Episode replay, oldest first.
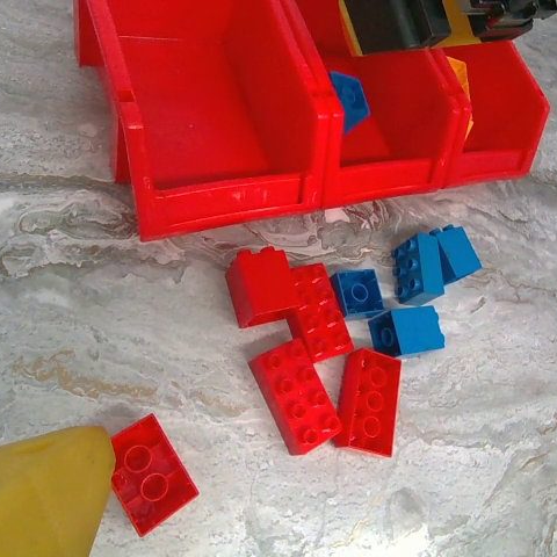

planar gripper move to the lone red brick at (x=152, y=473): 0.09 metres to the left, 0.11 metres down
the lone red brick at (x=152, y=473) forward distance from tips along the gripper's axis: 0.09 metres
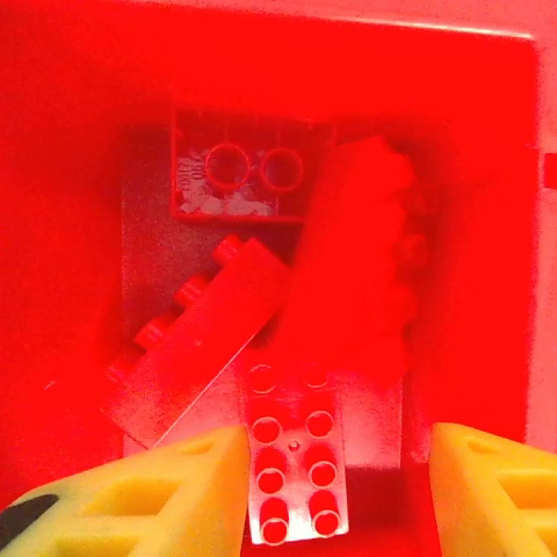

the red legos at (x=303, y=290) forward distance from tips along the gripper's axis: 0.05 metres
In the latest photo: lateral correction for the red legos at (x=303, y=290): 0.01 metres to the left
